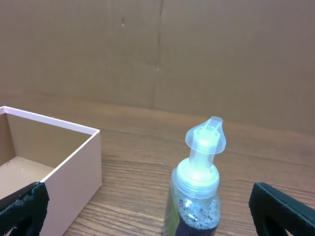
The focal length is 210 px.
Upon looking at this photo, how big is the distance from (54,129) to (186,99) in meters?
0.377

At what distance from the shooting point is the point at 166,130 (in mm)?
531

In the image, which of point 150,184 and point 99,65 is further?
point 99,65

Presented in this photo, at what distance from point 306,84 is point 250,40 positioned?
180 mm

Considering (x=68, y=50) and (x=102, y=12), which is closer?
(x=102, y=12)

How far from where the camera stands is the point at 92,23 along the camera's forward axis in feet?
1.812

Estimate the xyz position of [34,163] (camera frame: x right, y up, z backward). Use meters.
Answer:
(-0.220, -0.082, -0.370)

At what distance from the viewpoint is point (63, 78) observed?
638mm

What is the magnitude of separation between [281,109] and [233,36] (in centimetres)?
23.2

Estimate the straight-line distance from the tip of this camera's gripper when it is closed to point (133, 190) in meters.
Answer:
0.263

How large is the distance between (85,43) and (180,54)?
26.3 centimetres

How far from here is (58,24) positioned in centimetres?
56.6

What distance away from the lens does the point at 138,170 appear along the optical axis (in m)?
0.388

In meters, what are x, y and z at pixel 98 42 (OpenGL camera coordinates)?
(-0.161, 0.207, -0.572)

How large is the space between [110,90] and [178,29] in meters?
0.257

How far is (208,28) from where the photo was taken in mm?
517

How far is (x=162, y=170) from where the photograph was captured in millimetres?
393

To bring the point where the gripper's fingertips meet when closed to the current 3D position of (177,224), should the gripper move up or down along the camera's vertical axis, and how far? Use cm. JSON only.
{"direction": "down", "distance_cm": 6.2}

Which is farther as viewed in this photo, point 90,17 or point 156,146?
point 90,17

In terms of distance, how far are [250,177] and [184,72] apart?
30.7 centimetres

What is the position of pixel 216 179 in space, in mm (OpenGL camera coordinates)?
(55, -57, -200)

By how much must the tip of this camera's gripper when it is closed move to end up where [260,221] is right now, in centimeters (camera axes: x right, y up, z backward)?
(4.8, -0.8, 0.6)

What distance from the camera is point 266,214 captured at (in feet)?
0.279

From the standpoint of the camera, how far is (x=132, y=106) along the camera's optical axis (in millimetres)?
642

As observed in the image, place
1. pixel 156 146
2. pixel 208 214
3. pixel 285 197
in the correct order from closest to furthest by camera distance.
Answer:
pixel 285 197 < pixel 208 214 < pixel 156 146

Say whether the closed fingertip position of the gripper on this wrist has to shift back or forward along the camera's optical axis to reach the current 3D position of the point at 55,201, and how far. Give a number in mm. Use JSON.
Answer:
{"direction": "forward", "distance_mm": 131}

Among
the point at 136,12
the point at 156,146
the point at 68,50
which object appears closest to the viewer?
the point at 156,146
